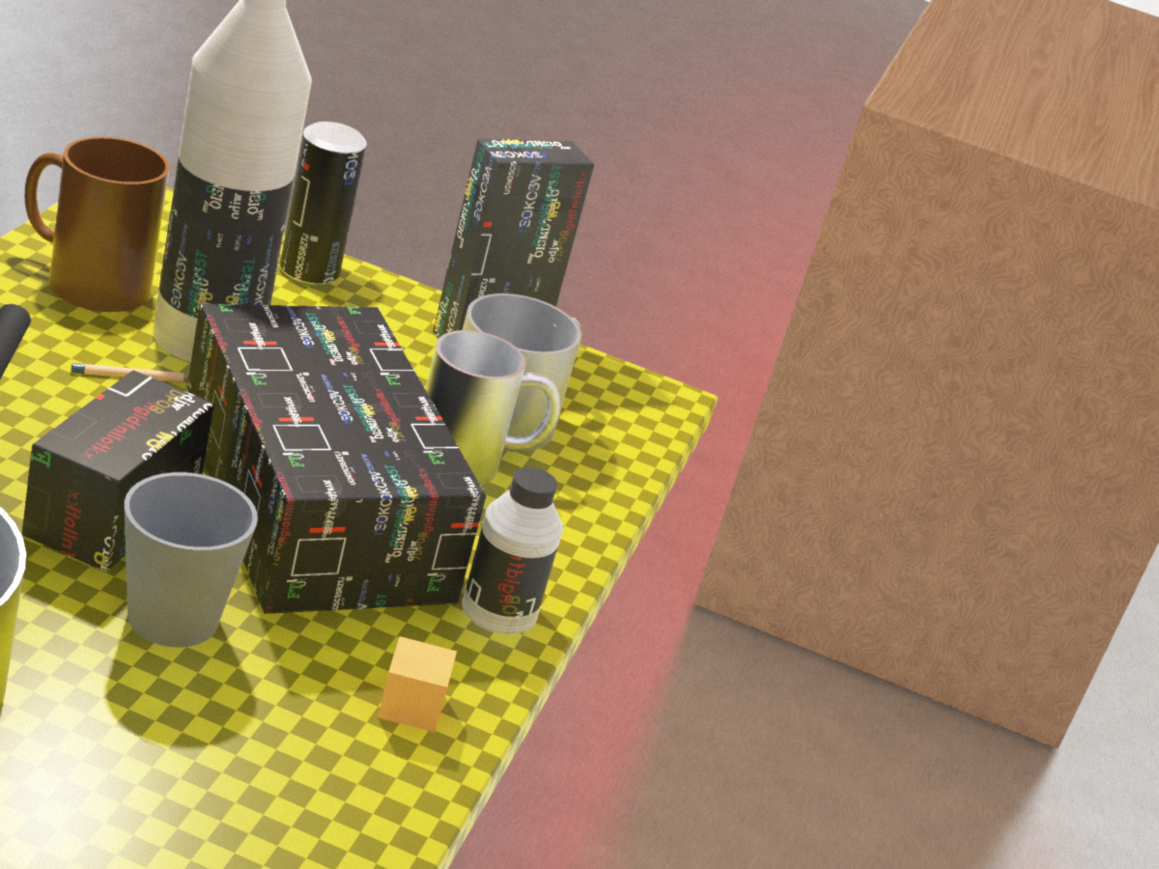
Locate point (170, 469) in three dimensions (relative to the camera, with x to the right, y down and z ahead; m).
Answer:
(-0.277, 0.024, 1.309)

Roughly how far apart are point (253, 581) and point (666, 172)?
289.7cm

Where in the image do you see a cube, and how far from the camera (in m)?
(416, 684), 1.201 m

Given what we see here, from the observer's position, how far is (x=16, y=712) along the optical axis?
1144 mm

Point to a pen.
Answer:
(123, 371)

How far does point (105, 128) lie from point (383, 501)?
254.9cm

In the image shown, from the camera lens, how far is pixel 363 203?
3.61 m

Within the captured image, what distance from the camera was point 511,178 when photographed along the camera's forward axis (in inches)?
60.82

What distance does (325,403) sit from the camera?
133.7 centimetres

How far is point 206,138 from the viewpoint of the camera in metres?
1.43

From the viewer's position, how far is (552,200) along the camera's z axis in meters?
1.58

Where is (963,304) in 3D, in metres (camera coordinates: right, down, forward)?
(0.485, -0.164, 2.448)

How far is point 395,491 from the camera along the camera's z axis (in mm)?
1266

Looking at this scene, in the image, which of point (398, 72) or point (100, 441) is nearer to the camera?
point (100, 441)

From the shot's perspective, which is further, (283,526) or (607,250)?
(607,250)

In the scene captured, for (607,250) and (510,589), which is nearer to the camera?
(510,589)

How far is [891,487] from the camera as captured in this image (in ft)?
8.50

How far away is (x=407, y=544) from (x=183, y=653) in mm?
164

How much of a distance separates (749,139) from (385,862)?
3413 mm
